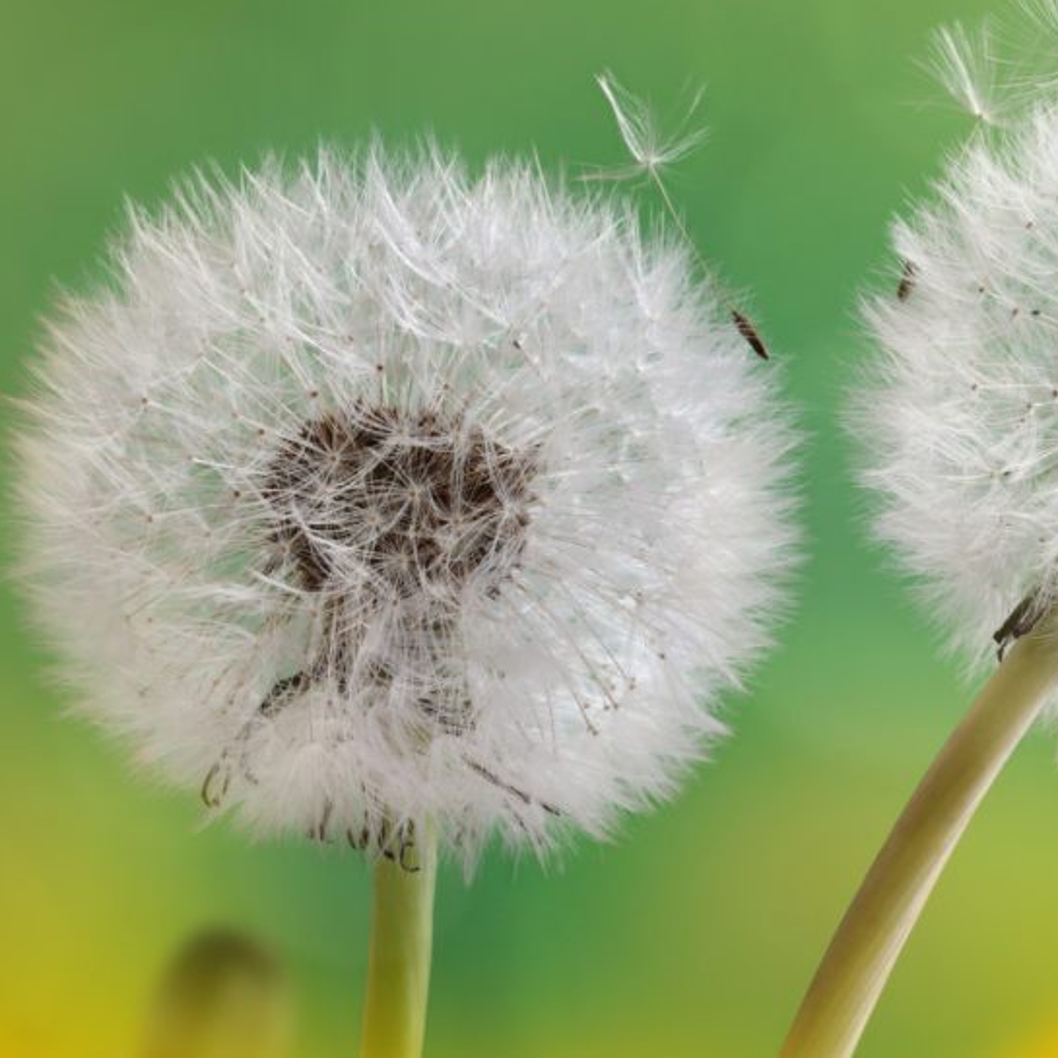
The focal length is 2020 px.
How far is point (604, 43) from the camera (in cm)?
12.1
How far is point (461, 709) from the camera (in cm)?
10.4
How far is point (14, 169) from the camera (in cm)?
11.7
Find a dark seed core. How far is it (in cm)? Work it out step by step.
Position in the image: (395, 503)
Endpoints: (259, 495), (529, 505)
Size in pixels = √((529 - 259)² + (505 - 495)²) = 270 px
Real size ≈ 1.4 cm
Depth = focal length · real size / size in pixels = 2020 · 1.4 / 270 = 10.5 cm
